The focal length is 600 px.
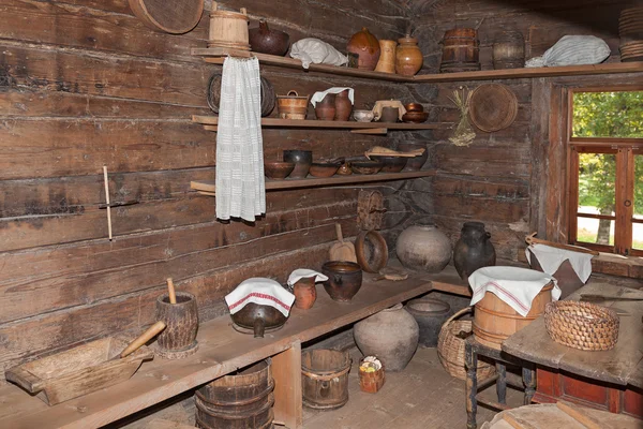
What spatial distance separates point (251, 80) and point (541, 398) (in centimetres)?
231

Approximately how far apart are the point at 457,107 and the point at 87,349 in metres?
3.50

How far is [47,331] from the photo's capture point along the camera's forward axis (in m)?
3.04

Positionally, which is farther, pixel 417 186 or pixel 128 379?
pixel 417 186

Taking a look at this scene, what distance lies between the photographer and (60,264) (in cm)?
307

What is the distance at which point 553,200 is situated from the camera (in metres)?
4.62

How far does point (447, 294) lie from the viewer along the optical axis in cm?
533

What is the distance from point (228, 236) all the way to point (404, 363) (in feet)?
5.53

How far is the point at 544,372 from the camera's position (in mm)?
3010

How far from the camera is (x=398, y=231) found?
5473mm

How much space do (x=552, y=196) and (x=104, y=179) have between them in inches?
128

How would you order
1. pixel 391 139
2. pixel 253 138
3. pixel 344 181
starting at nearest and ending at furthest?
1. pixel 253 138
2. pixel 344 181
3. pixel 391 139

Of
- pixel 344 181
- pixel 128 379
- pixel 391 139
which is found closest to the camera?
pixel 128 379

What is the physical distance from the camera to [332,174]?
4.22 meters

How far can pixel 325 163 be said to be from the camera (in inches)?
162

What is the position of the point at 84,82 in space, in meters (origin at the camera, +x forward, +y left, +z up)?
(3.07, 1.21, 0.67)

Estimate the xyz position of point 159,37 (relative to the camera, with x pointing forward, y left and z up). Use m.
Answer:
(3.38, 0.91, 1.00)

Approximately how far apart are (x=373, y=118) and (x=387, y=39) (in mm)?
932

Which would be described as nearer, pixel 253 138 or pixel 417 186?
pixel 253 138

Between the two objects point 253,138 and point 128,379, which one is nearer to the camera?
point 128,379

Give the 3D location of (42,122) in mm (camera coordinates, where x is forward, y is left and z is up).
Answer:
(2930, 1357, 446)

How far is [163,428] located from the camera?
3.12 meters

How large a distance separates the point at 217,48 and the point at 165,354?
172 cm
